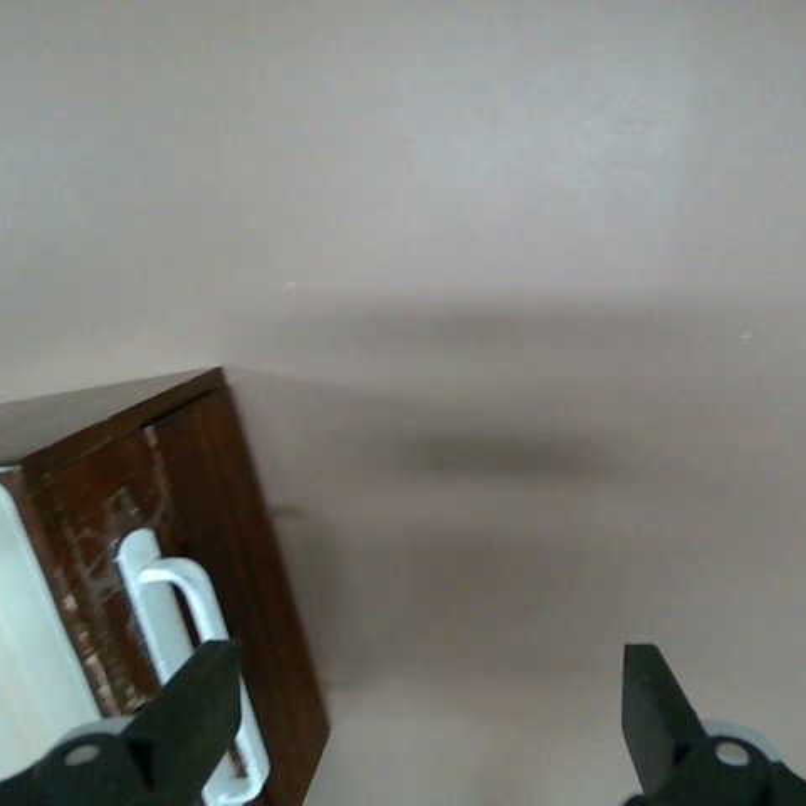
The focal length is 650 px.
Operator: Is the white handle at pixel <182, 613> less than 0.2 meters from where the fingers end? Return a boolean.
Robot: false
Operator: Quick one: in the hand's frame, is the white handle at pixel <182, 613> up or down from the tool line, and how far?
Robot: 0.108 meters down
